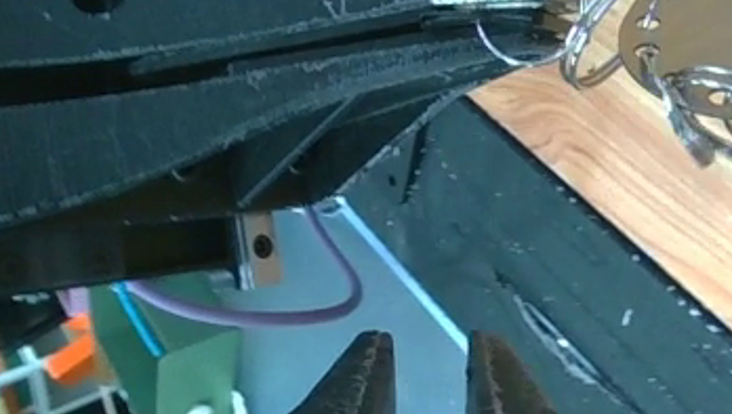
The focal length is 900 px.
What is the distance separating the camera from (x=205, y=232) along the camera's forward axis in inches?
8.45

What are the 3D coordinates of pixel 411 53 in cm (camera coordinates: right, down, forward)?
(0.8, -2.7, 16.1)

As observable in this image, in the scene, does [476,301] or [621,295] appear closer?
[621,295]

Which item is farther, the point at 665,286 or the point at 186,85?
the point at 665,286

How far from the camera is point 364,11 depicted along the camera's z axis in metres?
0.162

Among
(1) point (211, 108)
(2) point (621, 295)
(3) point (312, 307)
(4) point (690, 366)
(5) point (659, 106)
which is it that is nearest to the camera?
(1) point (211, 108)

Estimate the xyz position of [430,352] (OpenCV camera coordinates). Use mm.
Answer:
(36, 81, 502)

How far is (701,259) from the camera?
1.058 ft

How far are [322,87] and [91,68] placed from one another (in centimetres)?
4.1

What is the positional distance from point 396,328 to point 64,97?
0.380 m

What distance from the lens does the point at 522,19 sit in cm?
16.0

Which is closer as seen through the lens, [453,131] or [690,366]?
[690,366]

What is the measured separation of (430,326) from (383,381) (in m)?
0.377

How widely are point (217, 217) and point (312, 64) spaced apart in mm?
50

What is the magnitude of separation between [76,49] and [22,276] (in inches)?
1.76

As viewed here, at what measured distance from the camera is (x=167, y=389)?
0.752m

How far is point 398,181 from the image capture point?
473 millimetres

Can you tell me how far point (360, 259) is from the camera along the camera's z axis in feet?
1.766

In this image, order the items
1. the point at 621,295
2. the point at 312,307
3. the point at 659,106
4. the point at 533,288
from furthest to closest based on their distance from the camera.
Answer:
the point at 312,307
the point at 533,288
the point at 621,295
the point at 659,106

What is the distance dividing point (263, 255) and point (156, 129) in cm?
6.6

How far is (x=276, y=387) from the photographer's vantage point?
28.61 inches

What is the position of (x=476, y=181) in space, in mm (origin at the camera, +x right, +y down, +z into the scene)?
(52, -12, 420)

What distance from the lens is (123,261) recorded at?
0.190 meters
